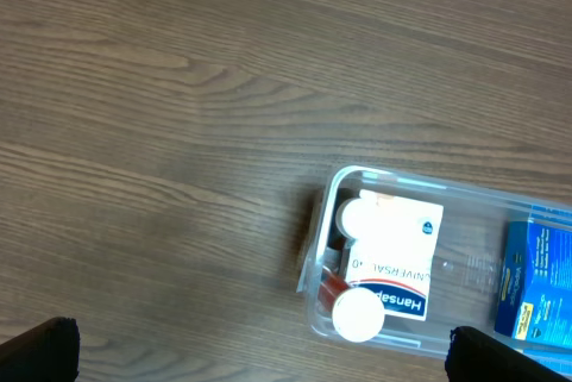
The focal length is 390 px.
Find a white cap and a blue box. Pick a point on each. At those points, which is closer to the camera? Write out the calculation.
White cap: at (359, 308), depth ≈ 24.5 cm
Blue box: at (552, 263), depth ≈ 36.4 cm
Depths: 24.5 < 36.4
Closer: white cap
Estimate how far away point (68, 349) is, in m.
0.09
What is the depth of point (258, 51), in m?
0.39
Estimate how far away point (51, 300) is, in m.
0.36
